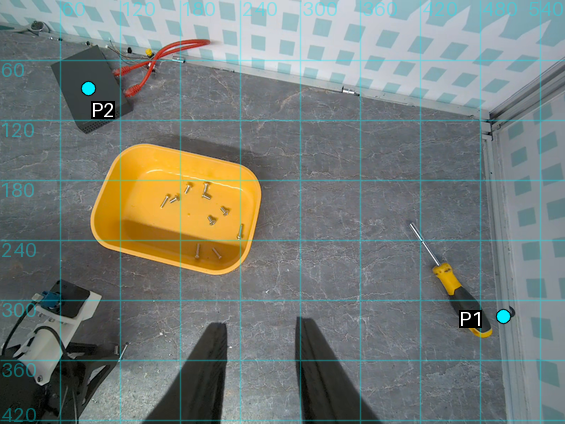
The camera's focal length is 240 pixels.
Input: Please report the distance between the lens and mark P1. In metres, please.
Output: Its depth is about 0.44 meters.
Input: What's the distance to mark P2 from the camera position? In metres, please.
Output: Approximately 0.43 meters.
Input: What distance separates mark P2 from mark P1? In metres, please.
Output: 0.85 meters
